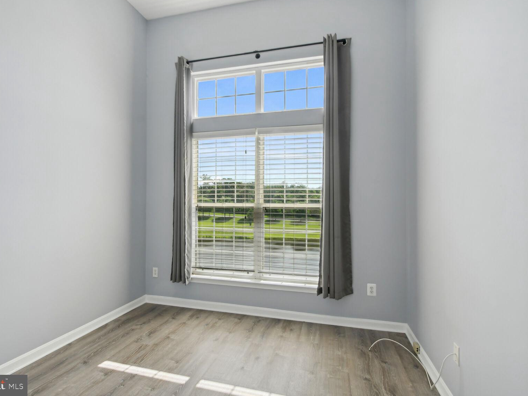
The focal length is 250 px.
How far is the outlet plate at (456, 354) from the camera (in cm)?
152.5
